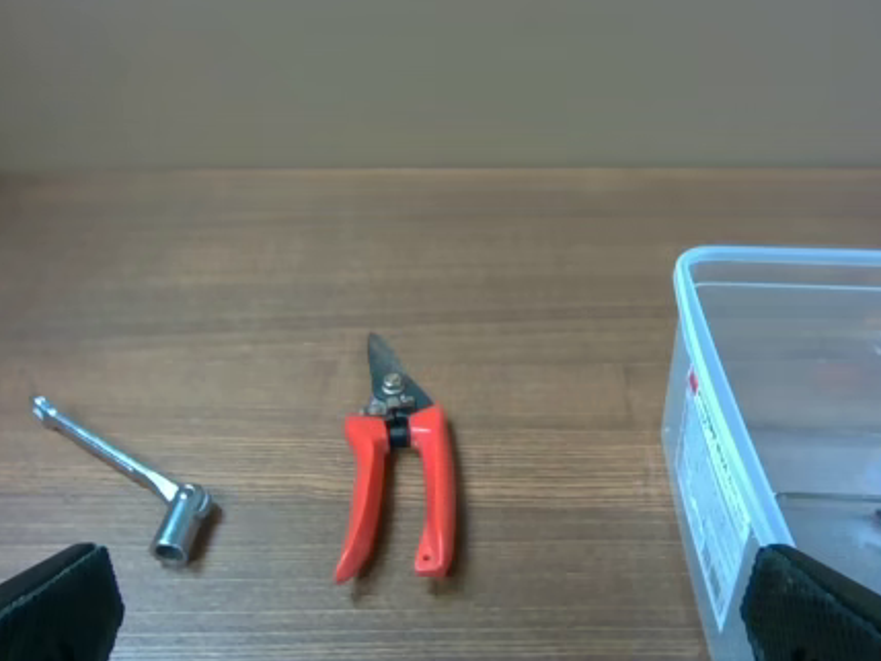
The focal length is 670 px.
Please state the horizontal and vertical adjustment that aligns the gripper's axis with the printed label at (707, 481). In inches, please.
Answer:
right by 3.6 / down by 2.7
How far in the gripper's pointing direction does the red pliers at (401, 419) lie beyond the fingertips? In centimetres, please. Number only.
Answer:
21.6
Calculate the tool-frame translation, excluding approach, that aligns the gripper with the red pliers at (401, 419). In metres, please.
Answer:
left by 0.019 / down by 0.113
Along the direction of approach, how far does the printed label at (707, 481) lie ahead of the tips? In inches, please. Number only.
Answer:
4.3
